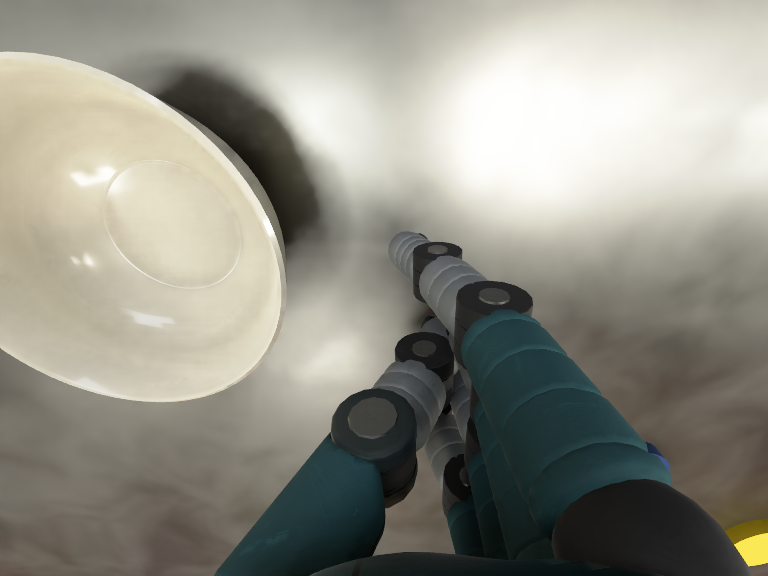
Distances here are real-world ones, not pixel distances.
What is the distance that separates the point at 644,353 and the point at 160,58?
26.0 centimetres

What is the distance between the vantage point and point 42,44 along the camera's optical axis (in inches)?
4.71

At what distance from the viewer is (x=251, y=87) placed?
12.6 cm

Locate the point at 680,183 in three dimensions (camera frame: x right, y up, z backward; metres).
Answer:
(0.125, 0.044, -0.143)

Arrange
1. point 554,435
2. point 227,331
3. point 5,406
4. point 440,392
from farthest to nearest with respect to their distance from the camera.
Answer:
point 5,406 > point 227,331 > point 440,392 > point 554,435

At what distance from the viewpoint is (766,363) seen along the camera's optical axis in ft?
0.619

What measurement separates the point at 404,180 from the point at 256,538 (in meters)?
0.125

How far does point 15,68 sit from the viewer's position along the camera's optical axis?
83mm

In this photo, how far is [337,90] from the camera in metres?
0.126

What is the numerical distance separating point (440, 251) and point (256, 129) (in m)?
0.088

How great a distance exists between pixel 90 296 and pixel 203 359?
0.056 m

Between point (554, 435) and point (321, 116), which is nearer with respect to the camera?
point (554, 435)

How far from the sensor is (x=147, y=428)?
21.2cm

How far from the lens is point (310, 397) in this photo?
0.657ft

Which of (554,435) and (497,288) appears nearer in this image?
(554,435)

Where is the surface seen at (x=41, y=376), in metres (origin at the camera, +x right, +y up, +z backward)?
(-0.194, -0.050, -0.192)

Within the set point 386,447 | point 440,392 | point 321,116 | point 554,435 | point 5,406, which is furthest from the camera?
point 5,406

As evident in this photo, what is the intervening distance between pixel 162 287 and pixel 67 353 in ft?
0.136

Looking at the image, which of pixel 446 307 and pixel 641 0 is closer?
pixel 446 307

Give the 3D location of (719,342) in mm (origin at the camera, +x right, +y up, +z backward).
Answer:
(180, -29, -182)

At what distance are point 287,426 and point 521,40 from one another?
0.225 metres

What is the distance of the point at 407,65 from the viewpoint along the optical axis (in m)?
0.123

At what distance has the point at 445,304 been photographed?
0.089 metres
